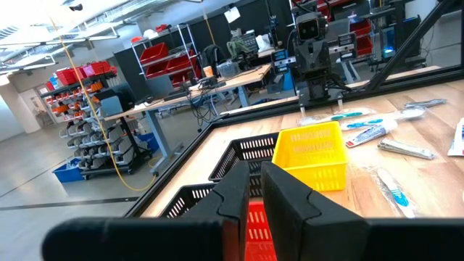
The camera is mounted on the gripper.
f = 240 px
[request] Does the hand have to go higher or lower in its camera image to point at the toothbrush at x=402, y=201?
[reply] down
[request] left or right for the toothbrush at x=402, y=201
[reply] right
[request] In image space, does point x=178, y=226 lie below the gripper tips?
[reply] yes
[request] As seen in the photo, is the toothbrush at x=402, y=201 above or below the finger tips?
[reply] below
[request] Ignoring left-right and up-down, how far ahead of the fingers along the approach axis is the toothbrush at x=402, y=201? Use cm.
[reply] 15.1 centimeters
